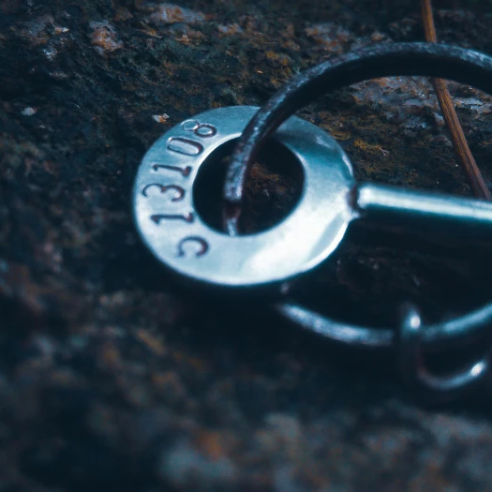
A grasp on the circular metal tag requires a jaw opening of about 18 millimeters.
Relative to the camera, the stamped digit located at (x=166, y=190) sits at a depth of 76 millimeters.
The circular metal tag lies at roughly 71 millimeters from the camera.
